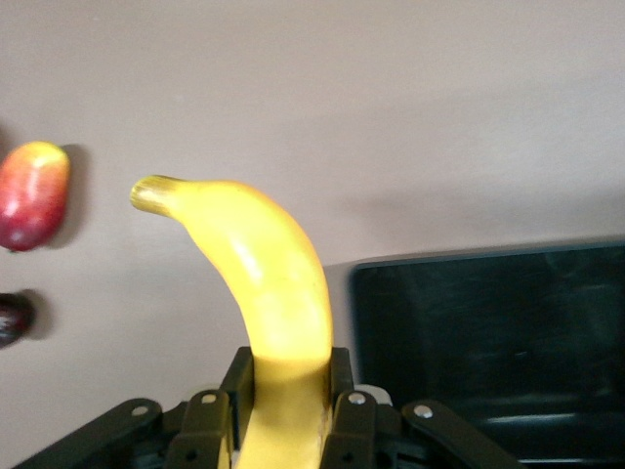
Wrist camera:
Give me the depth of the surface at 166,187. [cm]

It's about 16.4cm away.

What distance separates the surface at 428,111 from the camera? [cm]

About 36.6cm.

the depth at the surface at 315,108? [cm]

Around 38.0cm.

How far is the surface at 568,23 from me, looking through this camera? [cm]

I'd say 34.5cm.

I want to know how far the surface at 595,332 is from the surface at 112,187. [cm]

approx 51.7cm

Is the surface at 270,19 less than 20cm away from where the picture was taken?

no

